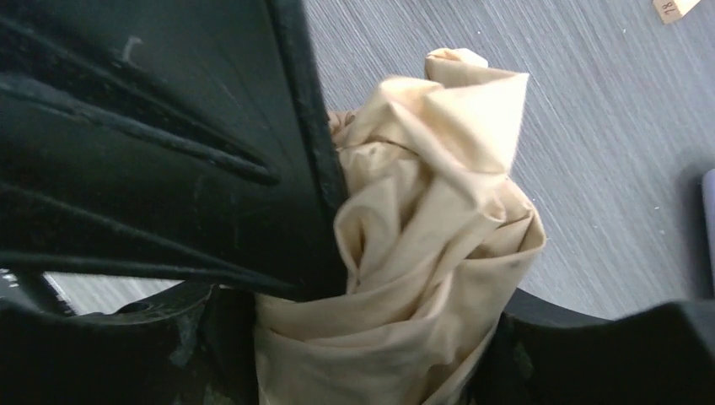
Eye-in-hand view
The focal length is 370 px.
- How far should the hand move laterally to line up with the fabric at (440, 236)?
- Estimate: 1.9 cm right.
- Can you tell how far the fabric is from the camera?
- I'd say 6.9 cm.
